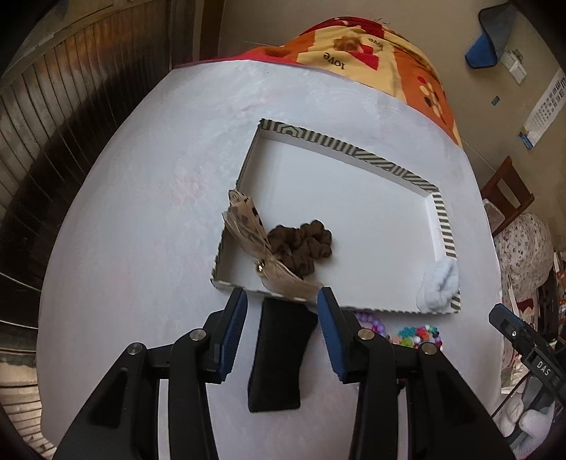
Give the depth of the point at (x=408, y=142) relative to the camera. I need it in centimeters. 35.8 cm
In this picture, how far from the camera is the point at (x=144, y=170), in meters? 0.229 m
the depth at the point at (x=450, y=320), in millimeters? 254 mm
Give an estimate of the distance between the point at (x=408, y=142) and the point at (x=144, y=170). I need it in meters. 0.463 m
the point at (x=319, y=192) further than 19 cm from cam yes
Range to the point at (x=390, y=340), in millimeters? 217 mm
